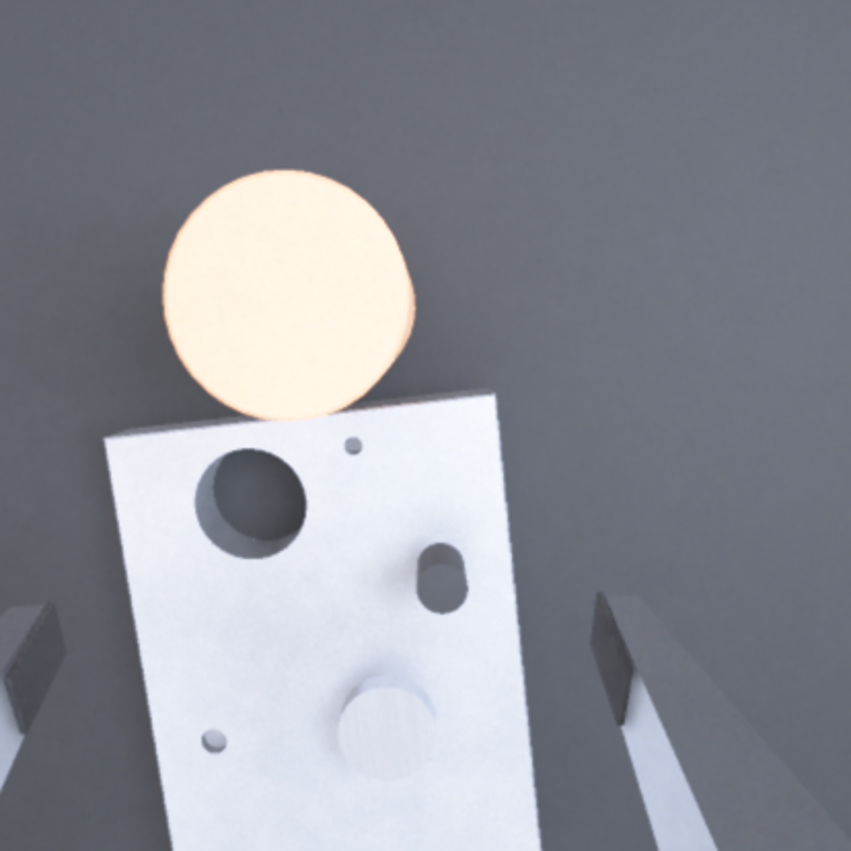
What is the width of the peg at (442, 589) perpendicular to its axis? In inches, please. Roughly 0.4 inches
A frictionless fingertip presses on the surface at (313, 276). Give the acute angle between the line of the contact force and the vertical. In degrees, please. Roughly 0°
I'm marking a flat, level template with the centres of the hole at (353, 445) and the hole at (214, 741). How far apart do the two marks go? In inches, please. Roughly 3.2 inches
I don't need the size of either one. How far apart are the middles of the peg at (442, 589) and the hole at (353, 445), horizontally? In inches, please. Roughly 1.4 inches
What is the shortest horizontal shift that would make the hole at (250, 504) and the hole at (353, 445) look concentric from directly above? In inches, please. Roughly 1.1 inches
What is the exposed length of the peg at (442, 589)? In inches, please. Roughly 0.7 inches
